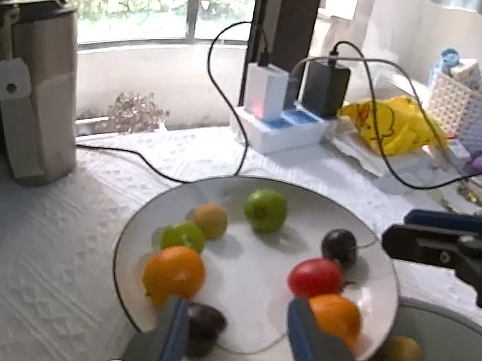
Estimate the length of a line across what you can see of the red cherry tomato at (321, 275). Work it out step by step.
Actual size ≈ 3.4 cm
Endpoints: (287, 281), (342, 273)
Apparent size = √((342 − 287)² + (281 − 273)²) = 56 px
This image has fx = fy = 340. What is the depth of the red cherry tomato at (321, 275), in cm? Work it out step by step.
Distance = focal length × actual size / apparent size = 340 × 3.4 / 56 = 20.6 cm
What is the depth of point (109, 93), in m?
1.573
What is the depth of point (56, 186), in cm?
27.9
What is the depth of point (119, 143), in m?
0.345
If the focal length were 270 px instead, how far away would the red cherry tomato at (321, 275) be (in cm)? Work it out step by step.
Distance = focal length × actual size / apparent size = 270 × 3.4 / 56 = 16.4 cm
